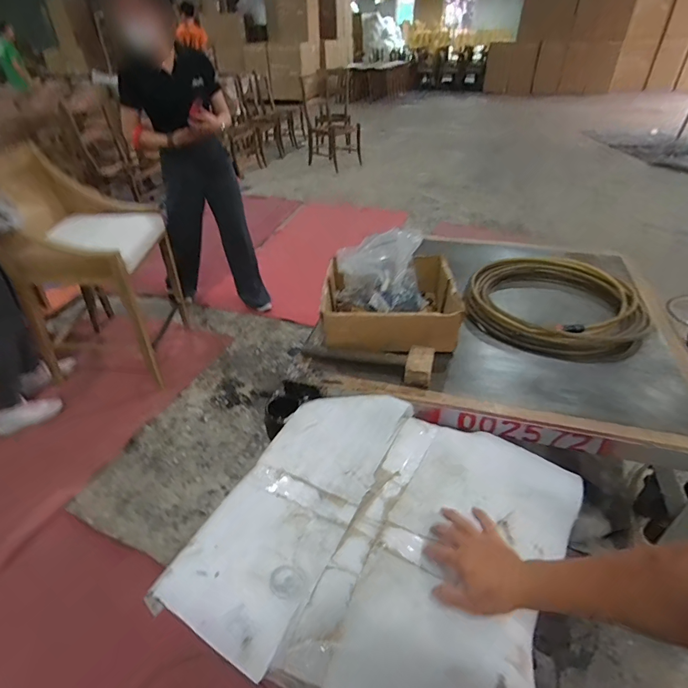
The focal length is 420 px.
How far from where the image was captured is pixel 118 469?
1.59 metres

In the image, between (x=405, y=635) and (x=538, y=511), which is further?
(x=538, y=511)

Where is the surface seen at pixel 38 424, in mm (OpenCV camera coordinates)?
(-1334, 350, 1821)

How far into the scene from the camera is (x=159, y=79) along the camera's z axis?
1.74 m

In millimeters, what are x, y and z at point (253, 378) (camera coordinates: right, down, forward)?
(-435, 166, 2012)

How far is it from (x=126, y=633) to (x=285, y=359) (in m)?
1.22

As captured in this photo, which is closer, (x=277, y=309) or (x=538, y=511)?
(x=538, y=511)

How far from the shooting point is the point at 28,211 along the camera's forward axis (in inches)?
68.61

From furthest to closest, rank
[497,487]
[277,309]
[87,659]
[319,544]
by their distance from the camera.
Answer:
[277,309] > [87,659] > [497,487] > [319,544]

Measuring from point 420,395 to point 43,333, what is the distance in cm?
176.1

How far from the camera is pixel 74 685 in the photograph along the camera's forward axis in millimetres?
1129

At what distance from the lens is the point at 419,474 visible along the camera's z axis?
69.7 centimetres

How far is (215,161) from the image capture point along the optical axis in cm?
201.9

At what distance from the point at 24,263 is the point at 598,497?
2063 mm

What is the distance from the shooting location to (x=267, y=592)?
57.5 cm

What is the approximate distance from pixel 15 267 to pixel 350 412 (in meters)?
1.47

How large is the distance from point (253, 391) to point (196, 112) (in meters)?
1.19

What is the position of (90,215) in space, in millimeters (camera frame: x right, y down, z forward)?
(-1165, -592, 1913)

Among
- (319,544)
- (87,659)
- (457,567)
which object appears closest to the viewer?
(457,567)

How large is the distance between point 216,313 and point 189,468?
1.11 metres

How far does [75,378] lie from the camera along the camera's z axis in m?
1.94

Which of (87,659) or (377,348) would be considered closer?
(377,348)

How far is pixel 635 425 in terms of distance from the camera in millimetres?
791
